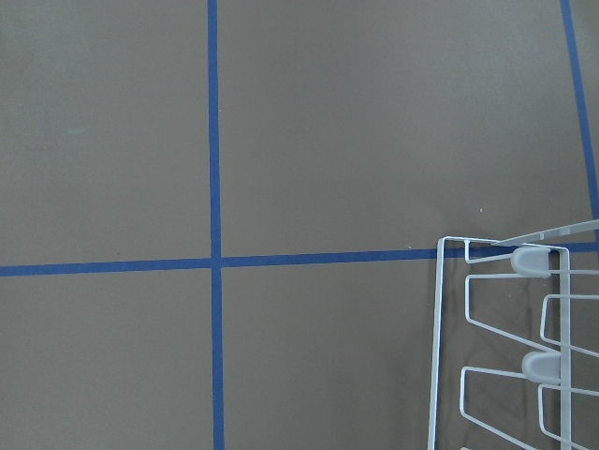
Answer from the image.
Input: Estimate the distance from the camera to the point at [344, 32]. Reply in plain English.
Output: About 48.1 cm.
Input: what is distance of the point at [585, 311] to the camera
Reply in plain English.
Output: Approximately 44.6 cm.
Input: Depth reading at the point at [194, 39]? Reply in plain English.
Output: 47.4 cm.
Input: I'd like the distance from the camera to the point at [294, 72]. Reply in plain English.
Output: Somewhere near 47.2 cm.
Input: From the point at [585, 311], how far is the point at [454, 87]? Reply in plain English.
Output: Roughly 27.2 cm.
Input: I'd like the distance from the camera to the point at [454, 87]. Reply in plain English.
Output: Close to 47.6 cm.
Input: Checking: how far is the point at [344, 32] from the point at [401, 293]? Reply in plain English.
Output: Approximately 29.1 cm.
